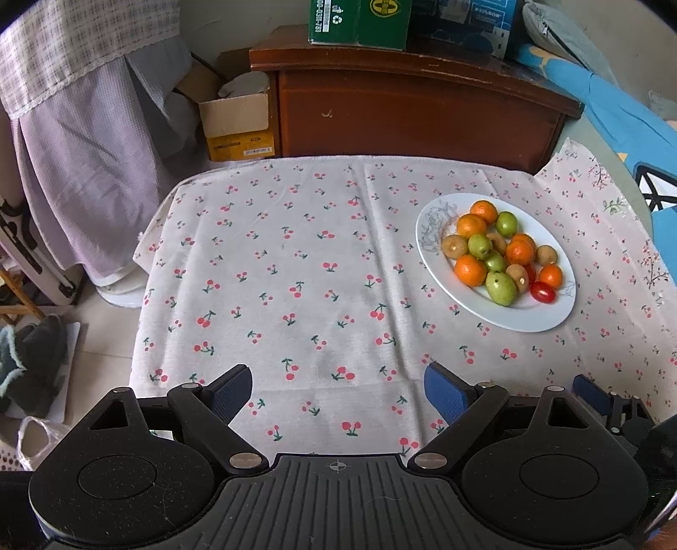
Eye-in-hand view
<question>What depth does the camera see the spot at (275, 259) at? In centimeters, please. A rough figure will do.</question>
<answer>31 centimeters</answer>
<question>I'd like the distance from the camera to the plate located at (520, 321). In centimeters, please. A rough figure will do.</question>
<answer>27 centimeters</answer>
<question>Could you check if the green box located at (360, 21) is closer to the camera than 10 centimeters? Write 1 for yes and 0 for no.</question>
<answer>0</answer>
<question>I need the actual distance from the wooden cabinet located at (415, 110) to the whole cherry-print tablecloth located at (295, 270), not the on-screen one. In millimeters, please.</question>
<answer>277 millimeters</answer>
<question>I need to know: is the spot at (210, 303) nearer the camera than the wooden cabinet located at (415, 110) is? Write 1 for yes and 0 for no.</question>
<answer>1</answer>
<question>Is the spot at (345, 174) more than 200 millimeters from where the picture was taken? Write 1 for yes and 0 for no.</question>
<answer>1</answer>
